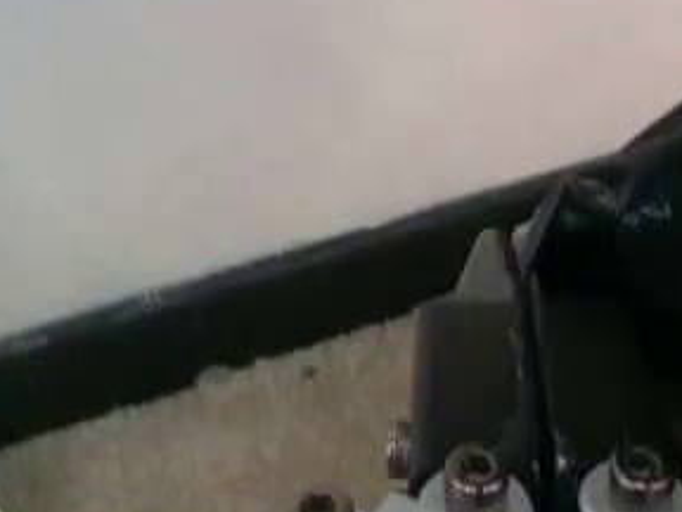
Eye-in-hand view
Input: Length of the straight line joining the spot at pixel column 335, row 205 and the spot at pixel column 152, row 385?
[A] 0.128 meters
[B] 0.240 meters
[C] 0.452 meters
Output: A
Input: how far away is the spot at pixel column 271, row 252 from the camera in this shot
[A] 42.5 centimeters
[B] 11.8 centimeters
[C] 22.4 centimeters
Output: A
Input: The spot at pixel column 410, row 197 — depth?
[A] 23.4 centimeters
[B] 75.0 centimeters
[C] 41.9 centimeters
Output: C
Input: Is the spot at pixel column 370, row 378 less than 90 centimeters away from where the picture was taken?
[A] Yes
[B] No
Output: A
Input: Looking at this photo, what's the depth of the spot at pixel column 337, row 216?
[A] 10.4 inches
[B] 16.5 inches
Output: B
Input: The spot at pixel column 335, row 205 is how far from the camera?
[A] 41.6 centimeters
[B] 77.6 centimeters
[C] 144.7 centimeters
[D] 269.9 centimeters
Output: A
